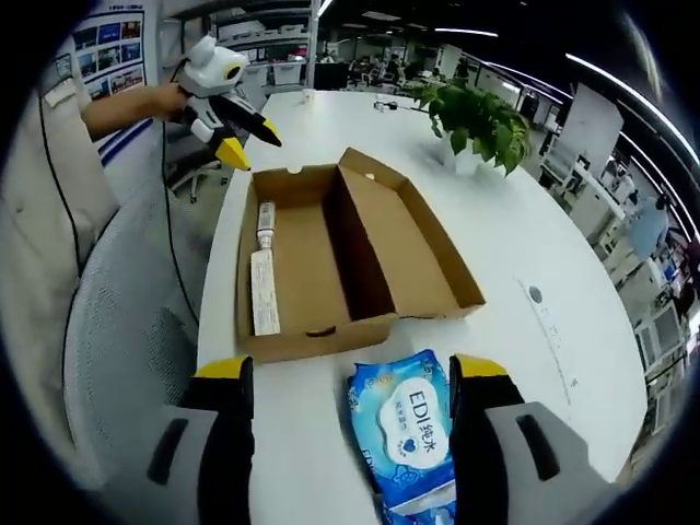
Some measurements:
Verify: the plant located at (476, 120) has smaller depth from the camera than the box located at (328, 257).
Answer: no
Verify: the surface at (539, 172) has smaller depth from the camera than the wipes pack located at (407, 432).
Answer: no
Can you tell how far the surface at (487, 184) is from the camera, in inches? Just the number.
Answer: 24.1
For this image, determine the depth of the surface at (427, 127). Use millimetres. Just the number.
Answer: 907
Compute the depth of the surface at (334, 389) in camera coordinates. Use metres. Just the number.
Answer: 0.241
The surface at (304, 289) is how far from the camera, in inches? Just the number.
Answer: 12.7
